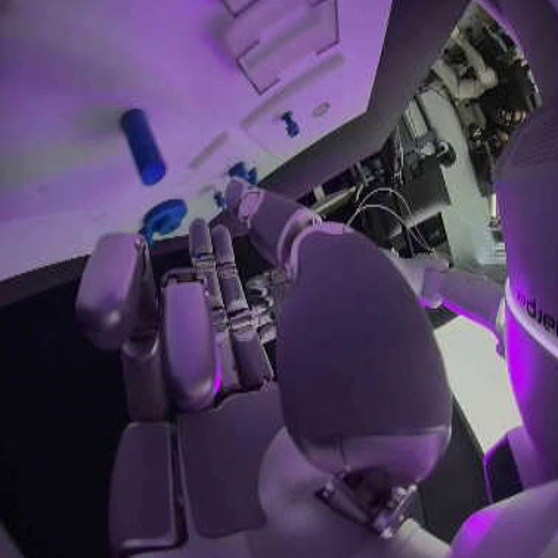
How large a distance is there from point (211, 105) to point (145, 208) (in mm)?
136

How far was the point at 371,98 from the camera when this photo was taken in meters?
0.230

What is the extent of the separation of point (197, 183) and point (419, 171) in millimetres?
1709

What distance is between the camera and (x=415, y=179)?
4.228ft

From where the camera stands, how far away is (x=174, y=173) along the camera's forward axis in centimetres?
17.8

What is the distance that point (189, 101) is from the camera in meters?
0.111

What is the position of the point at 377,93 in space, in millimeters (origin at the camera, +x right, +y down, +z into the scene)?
(146, -219, 223)

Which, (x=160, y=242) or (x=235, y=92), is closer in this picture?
(x=235, y=92)

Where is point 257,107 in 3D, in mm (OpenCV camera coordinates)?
(-20, -127, 156)

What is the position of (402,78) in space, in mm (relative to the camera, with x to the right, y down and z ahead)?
(183, -235, 201)

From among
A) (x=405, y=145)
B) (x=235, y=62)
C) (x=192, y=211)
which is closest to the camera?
(x=235, y=62)

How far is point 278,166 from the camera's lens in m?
0.317

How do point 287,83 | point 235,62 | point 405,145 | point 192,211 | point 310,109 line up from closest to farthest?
1. point 235,62
2. point 287,83
3. point 310,109
4. point 192,211
5. point 405,145

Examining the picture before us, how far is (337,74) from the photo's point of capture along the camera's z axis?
0.152 meters

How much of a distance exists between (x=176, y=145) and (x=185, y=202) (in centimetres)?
10.7

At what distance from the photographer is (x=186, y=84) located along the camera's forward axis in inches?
3.83

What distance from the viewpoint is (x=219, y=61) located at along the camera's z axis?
0.094 m

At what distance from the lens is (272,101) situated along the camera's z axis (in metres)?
0.155

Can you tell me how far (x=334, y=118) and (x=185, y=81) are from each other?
22.0 cm

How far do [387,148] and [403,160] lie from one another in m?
0.992

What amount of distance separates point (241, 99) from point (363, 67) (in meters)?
0.138

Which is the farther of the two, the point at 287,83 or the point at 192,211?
the point at 192,211

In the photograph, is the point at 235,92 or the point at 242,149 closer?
the point at 235,92
